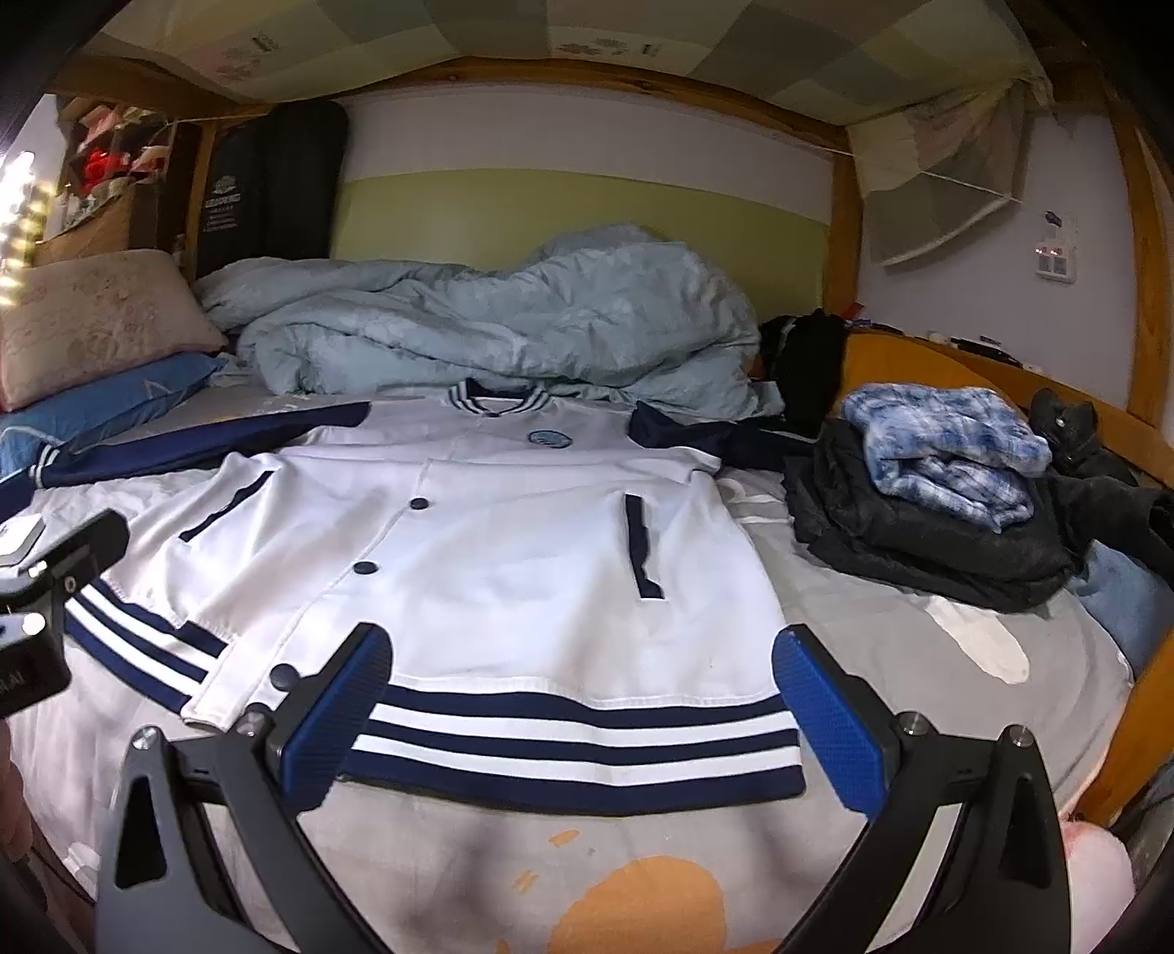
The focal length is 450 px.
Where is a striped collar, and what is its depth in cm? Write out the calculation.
Pixel: (462, 398)
Opposite edges: (446, 395), (547, 403)
Size in the image = √((547 - 446)² + (403 - 395)²) = 101 px
True size ≈ 17.7 cm
Distance = focal length · true size / size in the image = 450 · 17.7 / 101 = 78.9 cm
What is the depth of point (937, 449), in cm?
26.8
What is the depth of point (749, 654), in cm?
24.2
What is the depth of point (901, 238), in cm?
76.4
